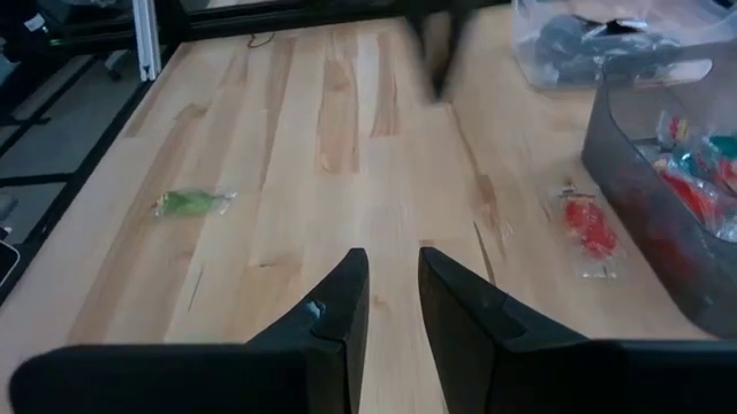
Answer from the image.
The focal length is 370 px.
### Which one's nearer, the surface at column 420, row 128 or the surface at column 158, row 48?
the surface at column 420, row 128

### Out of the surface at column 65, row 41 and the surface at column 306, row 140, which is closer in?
the surface at column 306, row 140

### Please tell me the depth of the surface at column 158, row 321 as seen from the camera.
approximately 0.259 m

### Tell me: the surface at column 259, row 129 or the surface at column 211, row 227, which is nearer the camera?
the surface at column 211, row 227

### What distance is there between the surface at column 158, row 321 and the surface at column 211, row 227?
approximately 0.084 m

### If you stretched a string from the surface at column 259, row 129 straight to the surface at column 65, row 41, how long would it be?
approximately 0.457 m

